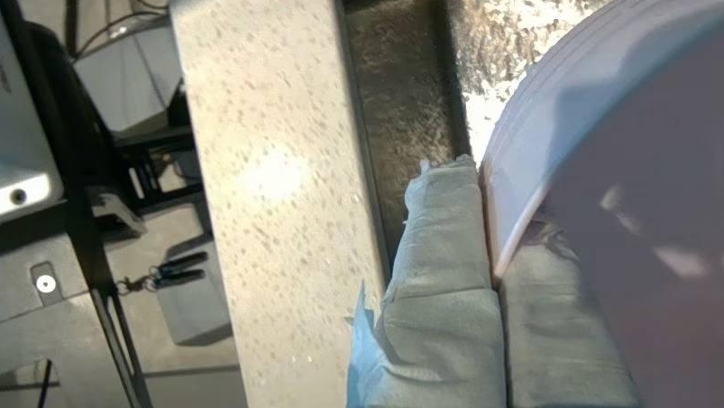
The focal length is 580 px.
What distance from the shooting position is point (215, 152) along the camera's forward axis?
0.337m

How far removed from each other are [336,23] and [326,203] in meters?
0.096

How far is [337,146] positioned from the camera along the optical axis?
0.315m

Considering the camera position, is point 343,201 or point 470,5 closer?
point 343,201

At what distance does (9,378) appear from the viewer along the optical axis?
17.89 inches

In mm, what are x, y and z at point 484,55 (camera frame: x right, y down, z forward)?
(107, -128, 495)

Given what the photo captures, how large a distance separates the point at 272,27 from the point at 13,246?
27.7 centimetres

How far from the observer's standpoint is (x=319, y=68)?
315mm

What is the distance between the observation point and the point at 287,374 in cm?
33.4

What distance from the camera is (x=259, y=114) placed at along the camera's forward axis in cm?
32.8

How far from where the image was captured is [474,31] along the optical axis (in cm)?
49.5

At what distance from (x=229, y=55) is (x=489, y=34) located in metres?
0.252

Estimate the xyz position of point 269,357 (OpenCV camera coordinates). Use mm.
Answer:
(-52, 88, 337)

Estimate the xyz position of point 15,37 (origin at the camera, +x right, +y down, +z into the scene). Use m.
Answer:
(-0.259, -0.125, 0.467)

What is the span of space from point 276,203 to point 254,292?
0.053m

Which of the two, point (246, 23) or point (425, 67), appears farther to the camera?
point (425, 67)

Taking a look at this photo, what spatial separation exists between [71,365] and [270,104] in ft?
0.878

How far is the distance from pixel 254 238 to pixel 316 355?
0.241ft

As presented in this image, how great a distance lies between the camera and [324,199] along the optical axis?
1.048 feet

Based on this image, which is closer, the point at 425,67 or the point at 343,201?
the point at 343,201

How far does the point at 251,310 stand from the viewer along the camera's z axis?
0.337 m
